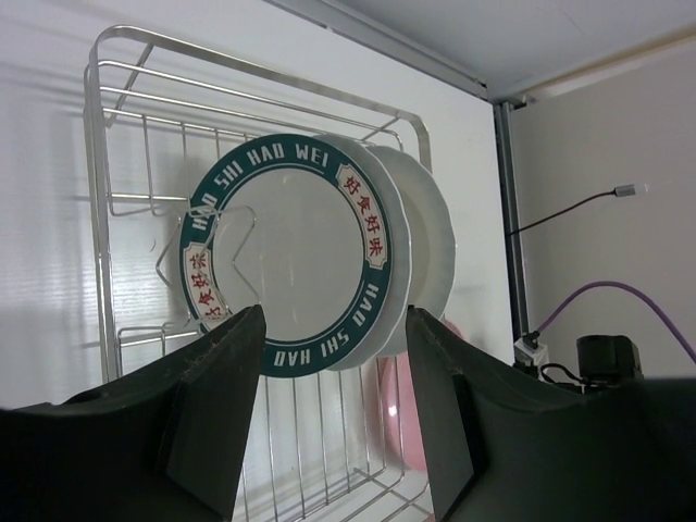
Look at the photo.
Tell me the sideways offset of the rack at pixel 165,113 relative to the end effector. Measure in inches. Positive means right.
-5.8
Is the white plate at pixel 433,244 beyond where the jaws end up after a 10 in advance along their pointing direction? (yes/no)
no
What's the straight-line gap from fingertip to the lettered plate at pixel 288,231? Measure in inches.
7.2
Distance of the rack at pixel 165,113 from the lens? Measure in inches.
14.0
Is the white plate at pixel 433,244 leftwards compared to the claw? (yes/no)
no
